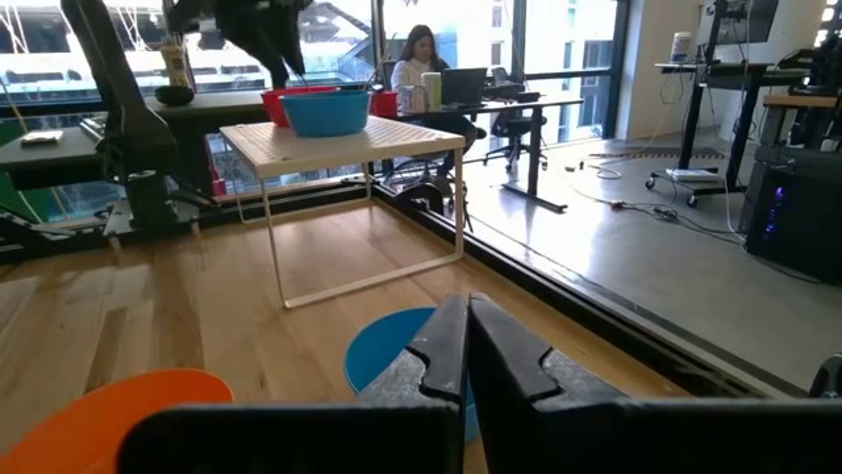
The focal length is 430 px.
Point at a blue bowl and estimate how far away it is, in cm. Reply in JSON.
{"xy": [325, 113], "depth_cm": 51.9}
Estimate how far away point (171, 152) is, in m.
0.64
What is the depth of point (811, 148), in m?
2.35
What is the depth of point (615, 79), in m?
4.62
